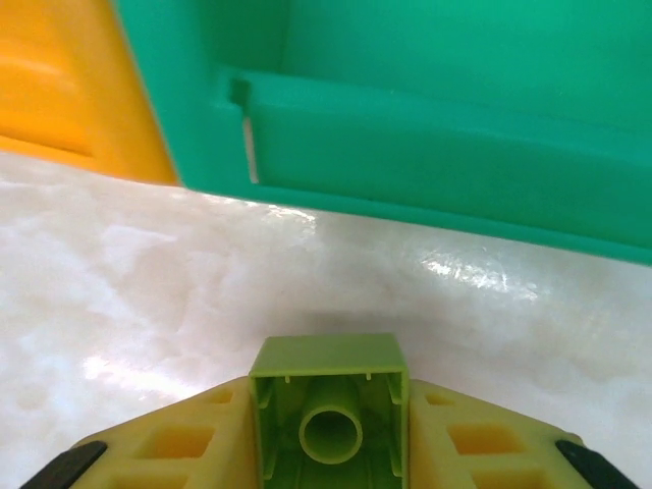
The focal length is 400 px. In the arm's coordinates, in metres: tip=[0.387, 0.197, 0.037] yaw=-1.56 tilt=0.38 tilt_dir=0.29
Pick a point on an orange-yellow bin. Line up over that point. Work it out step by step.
Orange-yellow bin: at (61, 83)
Spot straight below the gripper: (329, 400)
Offset right in the image ≈ -0.042 m
Offset up in the image ≈ 0.064 m
Image right, in the arm's axes = (cos(yaw), sin(yaw)) = (cos(-1.56), sin(-1.56)) = (0.011, -1.000)
Image up, in the arm's axes = (-sin(yaw), cos(yaw)) = (1.000, 0.011)
Move = offset right * image right + offset up * image up = -0.042 * (0.011, -1.000) + 0.064 * (1.000, 0.011) = (0.064, 0.043) m
New position = tip + move = (0.387, 0.197) + (0.064, 0.043) = (0.451, 0.240) m
Distance to move = sqrt(0.064^2 + 0.043^2) = 0.077 m
Already lined up (within 0.02 m)? 0.077 >= 0.02, so no
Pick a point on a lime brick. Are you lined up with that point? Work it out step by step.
Lime brick: at (328, 381)
Spot straight below the gripper: (329, 400)
Offset right in the image ≈ 0.000 m
Offset up in the image ≈ 0.007 m
Image right, in the arm's axes = (cos(yaw), sin(yaw)) = (cos(-1.56), sin(-1.56)) = (0.011, -1.000)
Image up, in the arm's axes = (-sin(yaw), cos(yaw)) = (1.000, 0.011)
Move = offset right * image right + offset up * image up = 0.000 * (0.011, -1.000) + 0.007 * (1.000, 0.011) = (0.007, 0.000) m
New position = tip + move = (0.387, 0.197) + (0.007, 0.000) = (0.394, 0.197) m
Distance to move = sqrt(0.007^2 + 0.000^2) = 0.007 m
Lined up (within 0.02 m)? 0.007 < 0.02, so yes
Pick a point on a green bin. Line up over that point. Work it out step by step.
Green bin: at (438, 132)
Spot straight below the gripper: (329, 400)
Offset right in the image ≈ 0.020 m
Offset up in the image ≈ 0.056 m
Image right, in the arm's axes = (cos(yaw), sin(yaw)) = (cos(-1.56), sin(-1.56)) = (0.011, -1.000)
Image up, in the arm's axes = (-sin(yaw), cos(yaw)) = (1.000, 0.011)
Move = offset right * image right + offset up * image up = 0.020 * (0.011, -1.000) + 0.056 * (1.000, 0.011) = (0.056, -0.019) m
New position = tip + move = (0.387, 0.197) + (0.056, -0.019) = (0.443, 0.178) m
Distance to move = sqrt(0.056^2 + (-0.019)^2) = 0.059 m
Already lined up (within 0.02 m)? 0.059 >= 0.02, so no
